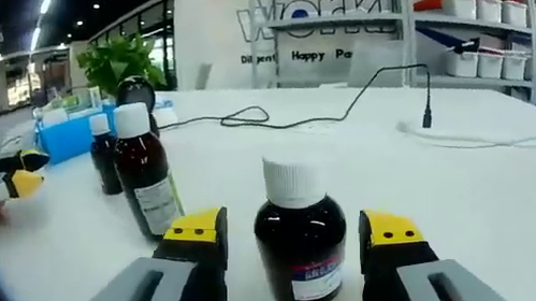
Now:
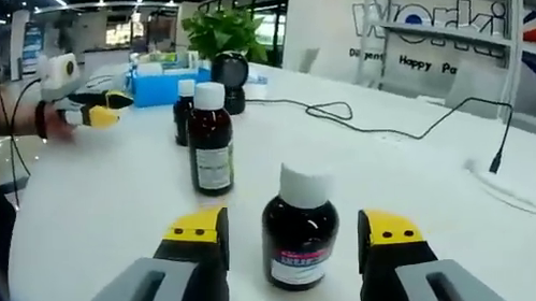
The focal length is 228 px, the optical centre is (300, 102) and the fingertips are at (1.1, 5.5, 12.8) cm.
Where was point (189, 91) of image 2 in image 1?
[103, 128]
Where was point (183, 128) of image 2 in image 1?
[110, 171]
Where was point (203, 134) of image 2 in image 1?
[136, 171]
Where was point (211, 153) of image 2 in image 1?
[151, 189]
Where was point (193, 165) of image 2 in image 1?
[136, 210]
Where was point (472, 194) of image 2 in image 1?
[414, 150]
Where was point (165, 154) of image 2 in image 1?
[99, 208]
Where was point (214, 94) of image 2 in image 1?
[138, 115]
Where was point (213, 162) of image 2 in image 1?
[157, 200]
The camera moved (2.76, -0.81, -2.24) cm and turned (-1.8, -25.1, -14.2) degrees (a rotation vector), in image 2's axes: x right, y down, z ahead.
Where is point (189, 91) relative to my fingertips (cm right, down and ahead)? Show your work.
Match in image 1: (103, 128)
Lens distortion: too large to triangulate
Depth by eye ≈ 31.1 cm
Right of the camera ≈ -16.5 cm
Down from the camera ≈ -1.5 cm
From the fingertips = (right, down, depth) - fingertips = (-16.5, -1.5, 31.1) - (1.1, 5.5, 12.8) = (-17.6, -7.0, 18.3) cm
Would closing now pinch that exact spot? no
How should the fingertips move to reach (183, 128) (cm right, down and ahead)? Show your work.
Match in image 1: (110, 171)
Lens distortion: too large to triangulate
Depth by eye ≈ 30.9 cm
Right of the camera ≈ -17.6 cm
Down from the camera ≈ 4.0 cm
From the fingertips = (right, down, depth) - fingertips = (-17.6, 4.0, 30.9) - (1.1, 5.5, 12.8) = (-18.7, -1.5, 18.1) cm
Would closing now pinch that exact spot? no
